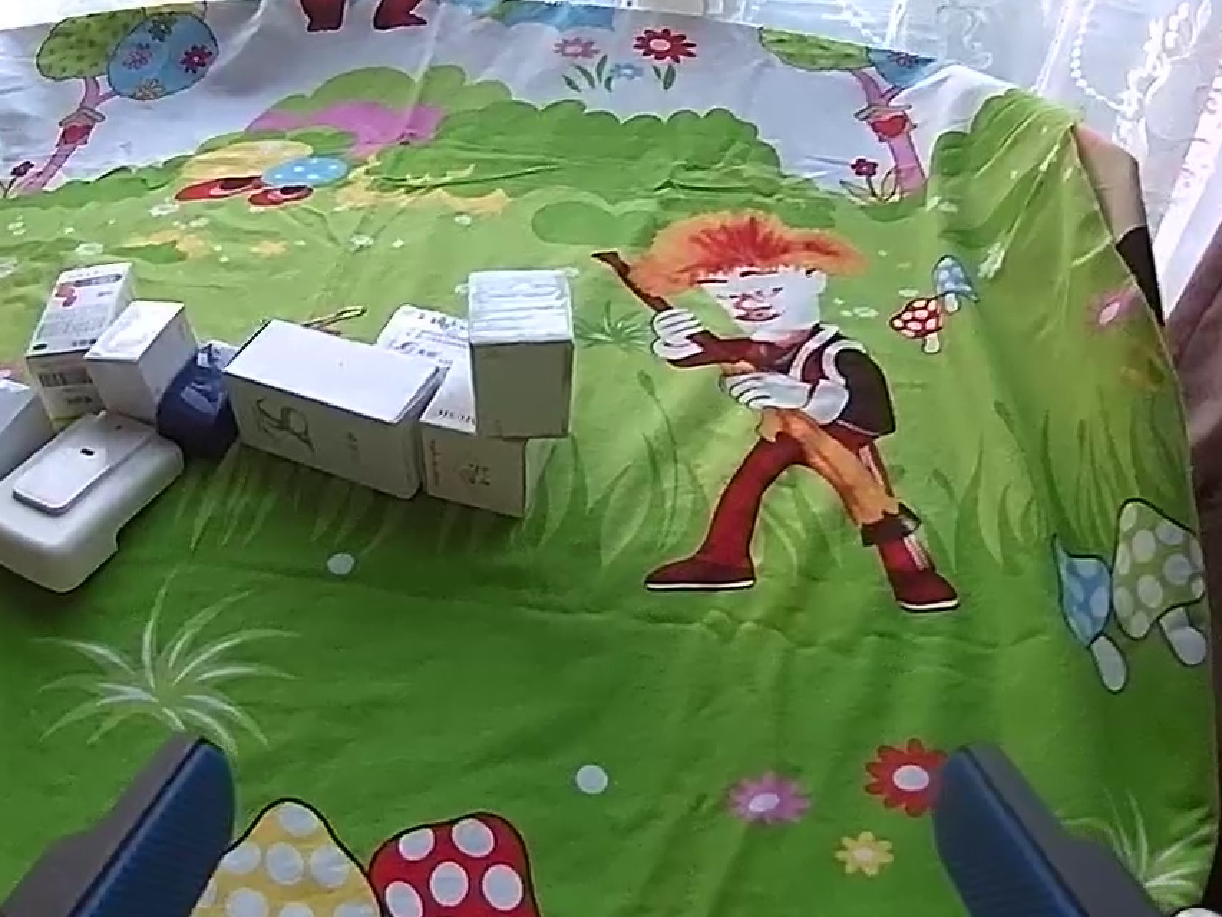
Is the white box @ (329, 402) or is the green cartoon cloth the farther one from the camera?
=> the white box
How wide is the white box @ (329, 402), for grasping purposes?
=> 51 mm
